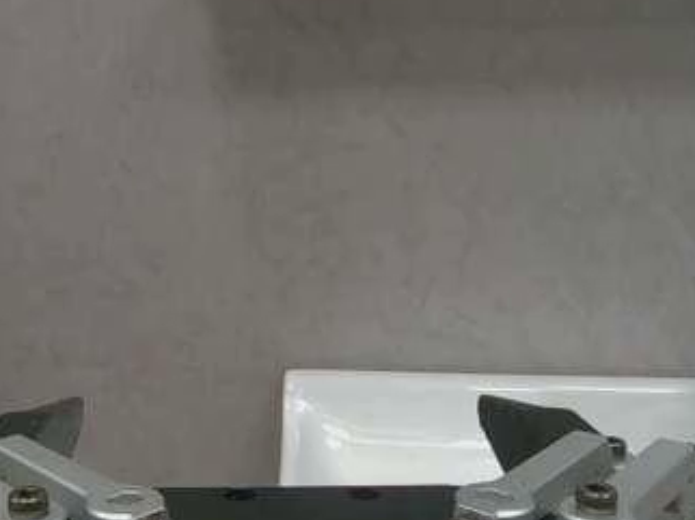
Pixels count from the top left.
1. Distance of the point at (592, 305) from the lens? I need it in centimetres.
74.7 cm
2. What distance separates the point at (141, 137) from the camera? I need it in centimetres.
68.9 cm
3. Next, the distance between the point at (106, 406) and the point at (165, 337). I need it in centimetres.
8.8 cm
